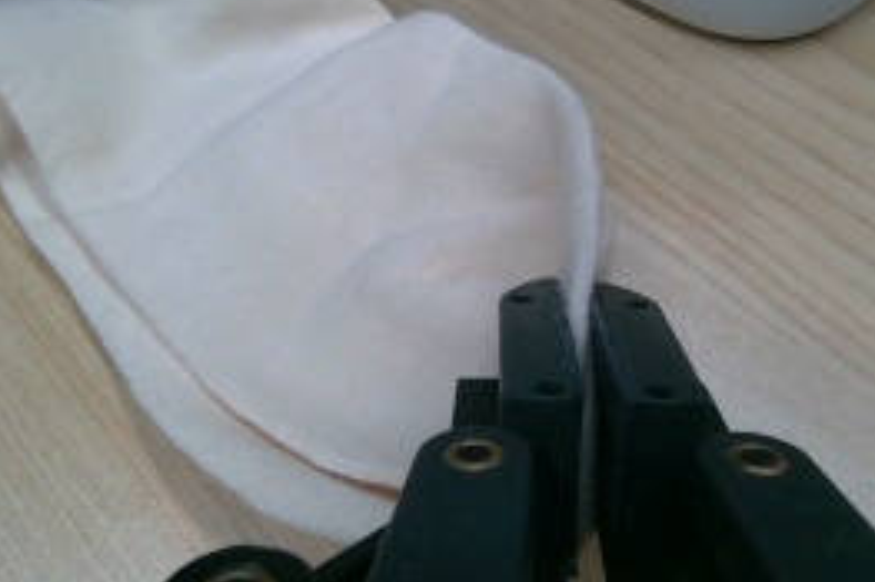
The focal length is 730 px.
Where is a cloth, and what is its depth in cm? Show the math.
Location: (294, 171)
Edge pixels: (87, 317), (391, 18)
Size in the image = sqrt((391 - 87)^2 + (317 - 18)^2) = 426 px
True size ≈ 7.8 cm
Distance from the camera = focal length * true size / size in the image = 730 * 7.8 / 426 = 13.4 cm
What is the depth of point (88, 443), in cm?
11.6
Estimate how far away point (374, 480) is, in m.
0.096
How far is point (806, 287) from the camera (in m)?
0.124
